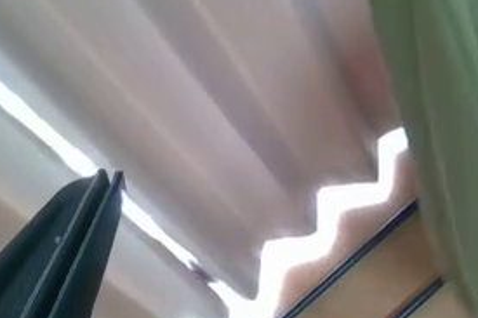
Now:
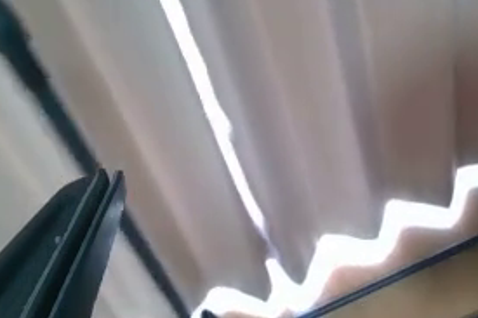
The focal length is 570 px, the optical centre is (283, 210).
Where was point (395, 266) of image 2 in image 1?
[344, 253]
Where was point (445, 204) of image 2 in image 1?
[373, 178]
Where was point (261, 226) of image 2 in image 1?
[194, 261]
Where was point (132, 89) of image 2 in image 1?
[6, 182]
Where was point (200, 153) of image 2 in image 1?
hidden
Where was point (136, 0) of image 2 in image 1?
out of view
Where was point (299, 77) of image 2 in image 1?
[173, 114]
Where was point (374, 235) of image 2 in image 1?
[313, 229]
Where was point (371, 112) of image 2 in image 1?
[262, 120]
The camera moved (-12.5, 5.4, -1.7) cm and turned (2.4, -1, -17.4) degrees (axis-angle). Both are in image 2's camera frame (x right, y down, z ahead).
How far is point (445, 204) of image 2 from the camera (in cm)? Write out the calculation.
In image 1: (373, 178)
Lens distortion: small
Corrected for the turn = (373, 178) rotated by (-2.4, 1, 17.4) degrees = (385, 231)
Parallax in x = 385 − 445 = -60 px
Pixels from centre = 385 − 283 = 102 px
Depth = (focal length × move right − pixels from centre × move ahead) / parallax = (570 × (-12.5) − 102 × (-1.7)) / (-60) = (-7125 − (-173.4)) / (-60) = -6951.6 / (-60) = 115.9 cm
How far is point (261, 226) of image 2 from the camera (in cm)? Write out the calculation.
In image 1: (194, 261)
Lens distortion: small
Corrected for the turn = (194, 261) rotated by (-2.4, 1, 17.4) degrees = (189, 257)
Parallax in x = 189 − 261 = -72 px
Pixels from centre = 189 − 283 = -94 px
Depth = (focal length × move right − pixels from centre × move ahead) / parallax = (570 × (-12.5) − (-94) × (-1.7)) / (-72) = (-7125 − 159.8) / (-72) = -7284.8 / (-72) = 101.2 cm
